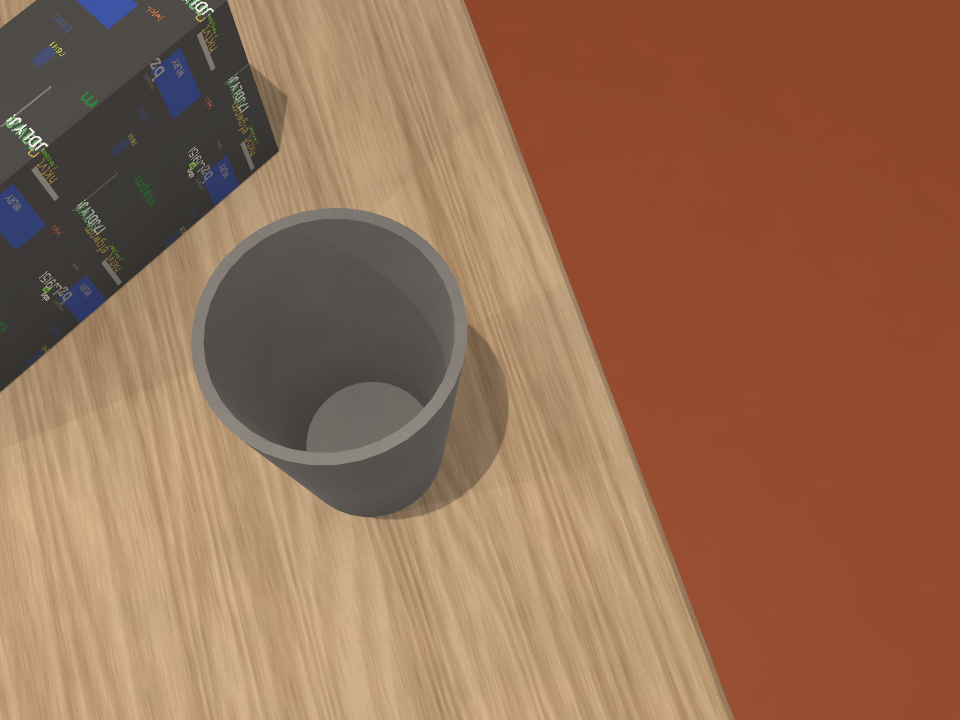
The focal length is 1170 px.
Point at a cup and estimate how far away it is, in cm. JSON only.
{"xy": [336, 354], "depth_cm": 35.8}
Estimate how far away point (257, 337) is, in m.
0.318
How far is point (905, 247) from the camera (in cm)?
141.1
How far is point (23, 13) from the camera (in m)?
0.333
